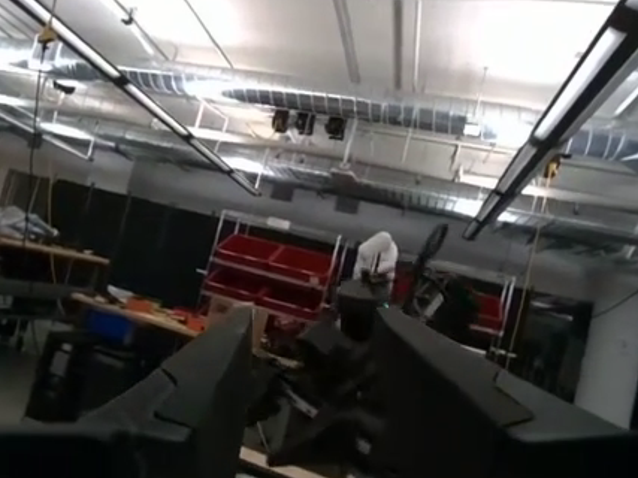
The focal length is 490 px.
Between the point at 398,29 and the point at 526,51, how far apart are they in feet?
2.634

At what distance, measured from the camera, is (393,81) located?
3.729 meters

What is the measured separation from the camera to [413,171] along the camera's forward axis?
4.527 meters

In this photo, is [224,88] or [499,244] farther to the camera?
[499,244]

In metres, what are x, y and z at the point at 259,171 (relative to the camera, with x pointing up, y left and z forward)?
(0.687, 0.613, 4.886)

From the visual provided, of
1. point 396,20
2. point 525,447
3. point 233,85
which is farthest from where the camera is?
point 233,85

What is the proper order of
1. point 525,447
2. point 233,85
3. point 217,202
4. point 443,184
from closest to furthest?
point 525,447 < point 233,85 < point 443,184 < point 217,202

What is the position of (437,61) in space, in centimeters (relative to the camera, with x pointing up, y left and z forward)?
(121.7, -80.2, 343.8)

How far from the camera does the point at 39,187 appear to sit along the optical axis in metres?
4.922

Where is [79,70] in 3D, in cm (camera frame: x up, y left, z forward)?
(142.1, 201.7, 391.8)

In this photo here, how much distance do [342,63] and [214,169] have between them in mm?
2003

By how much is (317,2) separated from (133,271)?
3.017m

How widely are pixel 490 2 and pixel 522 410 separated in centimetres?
312.3

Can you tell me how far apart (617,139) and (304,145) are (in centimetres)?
248.9

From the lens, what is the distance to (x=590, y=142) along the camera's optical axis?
3354 mm

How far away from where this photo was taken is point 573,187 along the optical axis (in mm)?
4020

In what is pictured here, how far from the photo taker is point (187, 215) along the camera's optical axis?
4.818m

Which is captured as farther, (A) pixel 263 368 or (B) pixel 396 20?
(B) pixel 396 20

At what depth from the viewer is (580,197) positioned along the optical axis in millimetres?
3992

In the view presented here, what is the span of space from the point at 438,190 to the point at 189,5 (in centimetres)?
268.7

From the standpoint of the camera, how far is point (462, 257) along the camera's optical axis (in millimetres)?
4840

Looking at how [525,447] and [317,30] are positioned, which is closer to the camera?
[525,447]

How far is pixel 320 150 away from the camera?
4.646 metres
